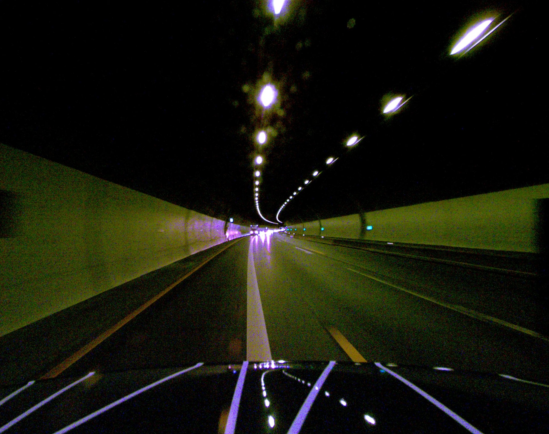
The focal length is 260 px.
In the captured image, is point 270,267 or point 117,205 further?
point 270,267

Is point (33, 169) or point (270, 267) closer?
point (33, 169)

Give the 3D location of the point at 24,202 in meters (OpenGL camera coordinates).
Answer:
(-4.47, 0.27, -4.11)

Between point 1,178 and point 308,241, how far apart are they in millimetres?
26714

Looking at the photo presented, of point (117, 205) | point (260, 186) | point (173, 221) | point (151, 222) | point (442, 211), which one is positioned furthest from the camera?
point (260, 186)

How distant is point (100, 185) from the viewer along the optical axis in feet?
20.4

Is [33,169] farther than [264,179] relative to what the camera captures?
No

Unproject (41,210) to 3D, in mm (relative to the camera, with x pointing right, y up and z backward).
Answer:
(-4542, 135, -4506)

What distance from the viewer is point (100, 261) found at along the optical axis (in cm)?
641

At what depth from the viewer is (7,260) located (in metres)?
3.78

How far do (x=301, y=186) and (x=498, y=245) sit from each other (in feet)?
115

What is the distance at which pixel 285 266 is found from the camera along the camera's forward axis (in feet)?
36.5

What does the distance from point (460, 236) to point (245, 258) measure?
12.1 meters

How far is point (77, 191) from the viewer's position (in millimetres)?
5460

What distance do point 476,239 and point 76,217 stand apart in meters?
7.53

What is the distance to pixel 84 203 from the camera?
227 inches

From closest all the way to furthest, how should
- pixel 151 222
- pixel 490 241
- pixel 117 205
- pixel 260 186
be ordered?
1. pixel 490 241
2. pixel 117 205
3. pixel 151 222
4. pixel 260 186

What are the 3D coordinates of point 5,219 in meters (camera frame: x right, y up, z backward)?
(-4.49, -0.04, -3.79)

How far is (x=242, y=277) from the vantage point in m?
8.87

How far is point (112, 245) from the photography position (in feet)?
23.3

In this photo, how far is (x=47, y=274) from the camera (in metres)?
4.57

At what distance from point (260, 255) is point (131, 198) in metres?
9.28

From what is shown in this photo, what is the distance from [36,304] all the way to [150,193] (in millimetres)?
5840
